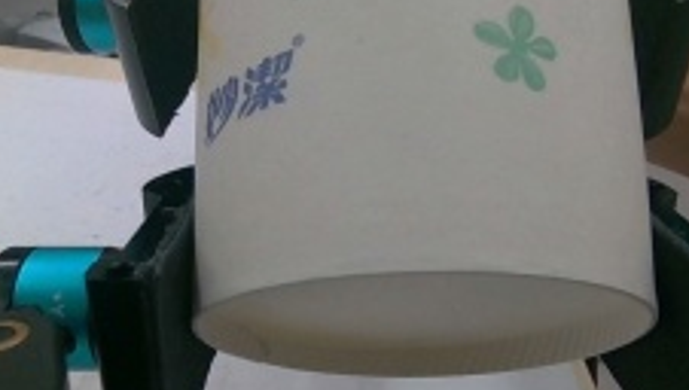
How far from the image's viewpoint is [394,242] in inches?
2.25

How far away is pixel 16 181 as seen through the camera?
0.367 m

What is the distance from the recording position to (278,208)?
62 millimetres

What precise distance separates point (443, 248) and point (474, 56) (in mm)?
18

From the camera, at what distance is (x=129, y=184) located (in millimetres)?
379

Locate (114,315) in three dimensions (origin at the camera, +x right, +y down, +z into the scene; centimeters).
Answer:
(-2.4, 1.2, 6.8)

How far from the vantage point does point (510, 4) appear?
6.2cm

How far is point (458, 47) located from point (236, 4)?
24mm

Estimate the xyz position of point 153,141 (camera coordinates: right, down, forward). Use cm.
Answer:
(-12.6, -3.5, 43.8)

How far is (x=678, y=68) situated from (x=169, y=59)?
8.5 cm

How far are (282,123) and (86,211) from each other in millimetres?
313

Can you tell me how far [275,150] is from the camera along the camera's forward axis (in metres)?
0.063

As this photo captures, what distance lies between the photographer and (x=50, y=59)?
1.865 feet

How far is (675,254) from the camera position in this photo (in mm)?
73

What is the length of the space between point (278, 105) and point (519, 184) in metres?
0.024

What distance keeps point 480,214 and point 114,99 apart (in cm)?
48.3

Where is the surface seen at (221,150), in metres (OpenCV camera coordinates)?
(-0.013, -0.005, 0.069)

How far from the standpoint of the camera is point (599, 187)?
63 mm
